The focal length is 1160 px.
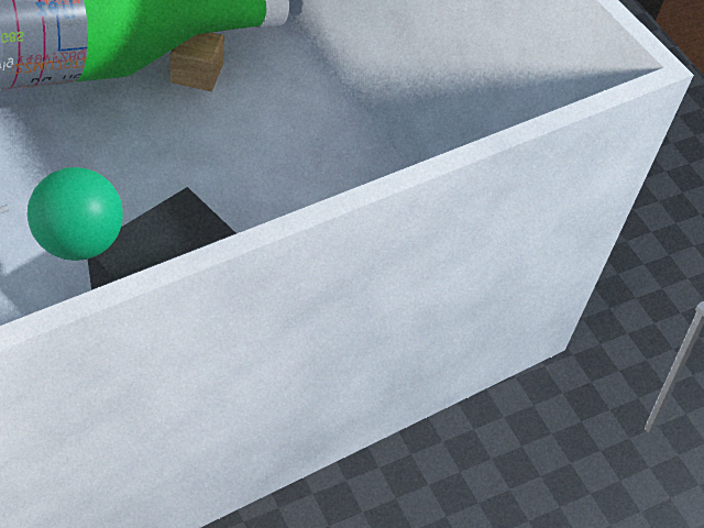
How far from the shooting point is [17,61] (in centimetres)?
65.6

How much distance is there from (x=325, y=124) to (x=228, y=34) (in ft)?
0.340

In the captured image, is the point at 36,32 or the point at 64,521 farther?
the point at 36,32

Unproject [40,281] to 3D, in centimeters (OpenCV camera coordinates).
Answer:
(-17.8, 1.0, 66.2)

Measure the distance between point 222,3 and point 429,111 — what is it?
157 millimetres

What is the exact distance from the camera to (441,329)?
0.560 m

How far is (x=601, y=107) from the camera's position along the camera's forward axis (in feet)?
1.581

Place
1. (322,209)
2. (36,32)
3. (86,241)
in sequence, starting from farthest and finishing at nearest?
(36,32) > (86,241) > (322,209)

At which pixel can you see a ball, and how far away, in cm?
[75,213], 58.4 cm

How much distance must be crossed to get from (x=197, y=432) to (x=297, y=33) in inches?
15.04

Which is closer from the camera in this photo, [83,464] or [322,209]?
[322,209]

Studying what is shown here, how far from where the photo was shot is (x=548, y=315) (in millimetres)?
620

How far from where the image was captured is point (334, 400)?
0.557 m

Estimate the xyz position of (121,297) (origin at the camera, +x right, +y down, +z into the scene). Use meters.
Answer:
(-0.080, 0.012, 0.401)

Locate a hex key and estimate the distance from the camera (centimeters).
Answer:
(686,348), 39.2 centimeters

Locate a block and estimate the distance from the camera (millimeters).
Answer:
(198, 62), 744 millimeters

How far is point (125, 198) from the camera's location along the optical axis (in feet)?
2.309

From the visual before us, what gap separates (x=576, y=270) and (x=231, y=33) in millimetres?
328

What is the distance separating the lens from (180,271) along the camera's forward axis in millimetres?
410

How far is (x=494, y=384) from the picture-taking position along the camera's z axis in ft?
2.152
